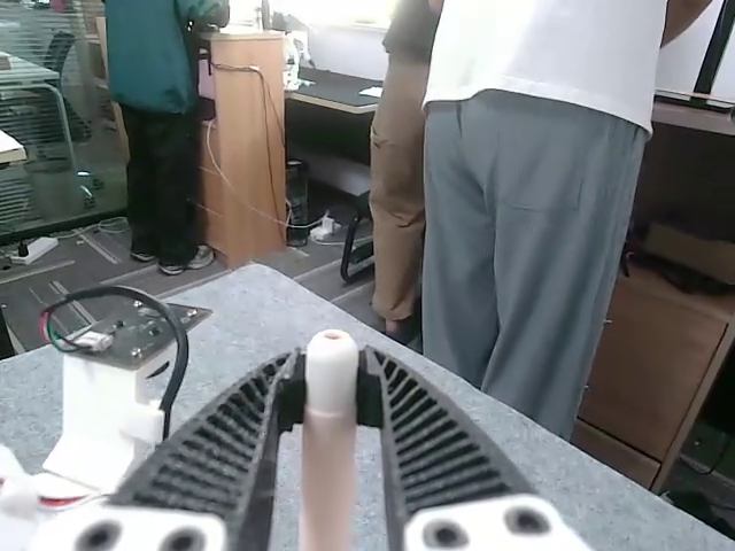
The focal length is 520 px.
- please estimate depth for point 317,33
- Somewhere near 2078 mm.
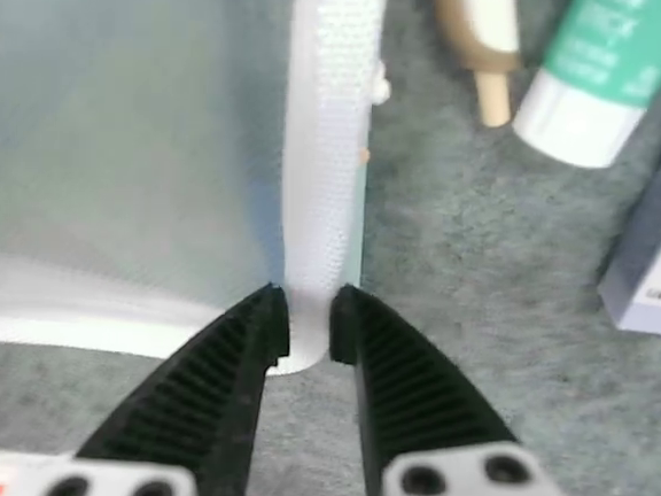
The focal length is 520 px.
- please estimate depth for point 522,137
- Somewhere near 105 mm.
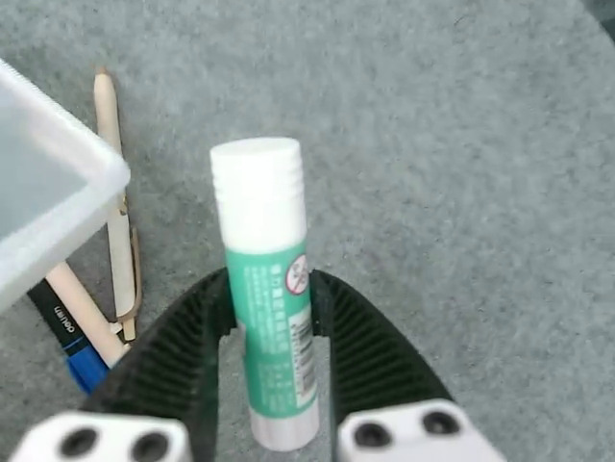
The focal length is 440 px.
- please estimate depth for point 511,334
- Somewhere near 289 mm.
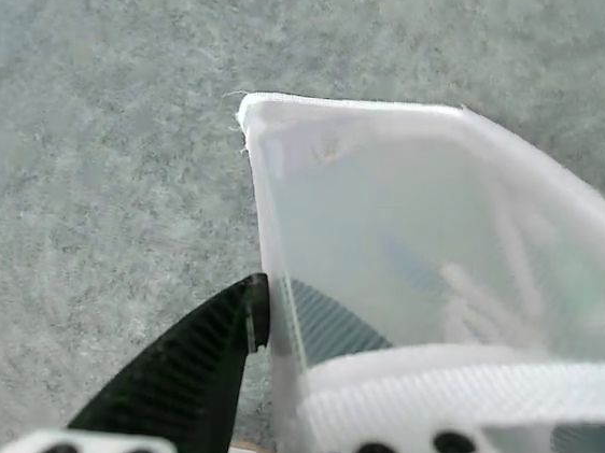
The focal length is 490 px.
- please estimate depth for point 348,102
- Somewhere near 259 mm.
